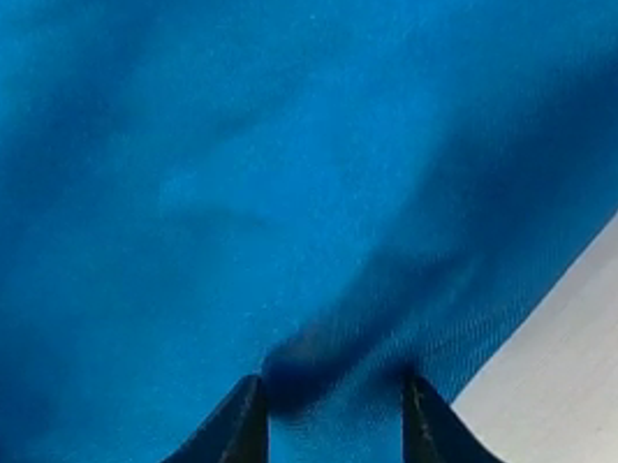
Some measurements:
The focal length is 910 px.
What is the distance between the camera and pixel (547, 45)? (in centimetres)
The camera is 12.1cm from pixel (547, 45).

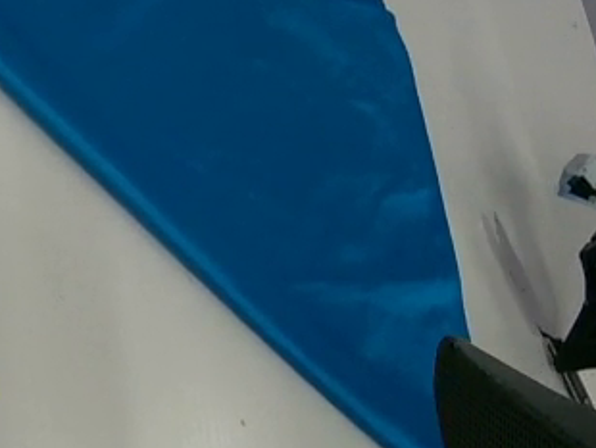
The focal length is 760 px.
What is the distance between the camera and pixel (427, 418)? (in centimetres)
The camera is 55.1cm from pixel (427, 418).

